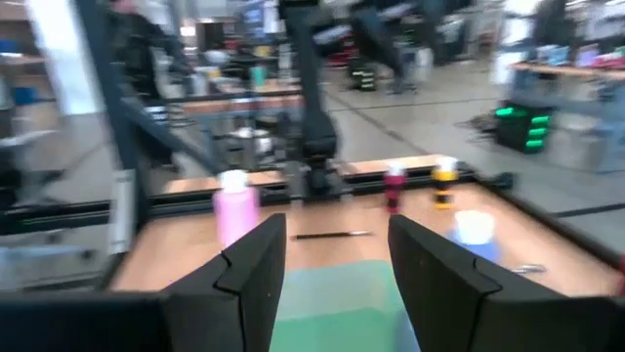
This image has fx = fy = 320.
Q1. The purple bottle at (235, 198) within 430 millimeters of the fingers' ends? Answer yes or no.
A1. Yes.

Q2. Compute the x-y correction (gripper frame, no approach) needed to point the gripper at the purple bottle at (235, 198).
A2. 107 millimeters left, 117 millimeters down.

